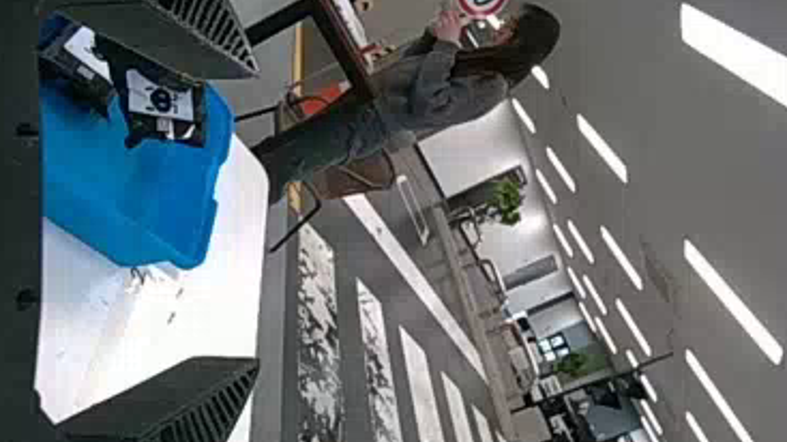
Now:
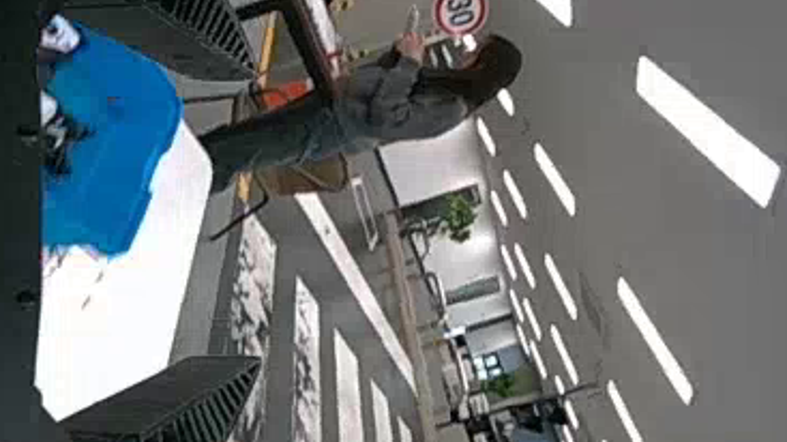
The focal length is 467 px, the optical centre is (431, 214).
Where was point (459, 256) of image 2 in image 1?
[512, 240]
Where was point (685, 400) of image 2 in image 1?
[774, 360]
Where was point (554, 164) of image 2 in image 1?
[599, 133]
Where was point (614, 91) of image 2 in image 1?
[657, 45]
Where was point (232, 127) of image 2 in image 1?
[277, 138]
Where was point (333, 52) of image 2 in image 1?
[366, 47]
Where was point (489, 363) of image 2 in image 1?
[556, 344]
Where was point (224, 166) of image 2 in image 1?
[276, 175]
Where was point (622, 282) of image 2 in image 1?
[689, 245]
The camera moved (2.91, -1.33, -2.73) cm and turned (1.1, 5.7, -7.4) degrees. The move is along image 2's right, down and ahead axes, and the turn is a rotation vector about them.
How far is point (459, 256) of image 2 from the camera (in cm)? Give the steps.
In image 1: (512, 240)
Lens distortion: small
Corrected for the turn = (512, 240) rotated by (-1.1, -5.7, 7.4) degrees = (460, 256)
Parallax in x = 460 - 459 = 1 px, too small to triangulate
Depth ≈ 925.1 cm
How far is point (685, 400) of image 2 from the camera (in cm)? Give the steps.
In image 1: (774, 360)
Lens distortion: small
Corrected for the turn = (774, 360) rotated by (-1.1, -5.7, 7.4) degrees = (689, 398)
Parallax in x = 689 - 685 = 4 px, too small to triangulate
Depth ≈ 387.6 cm
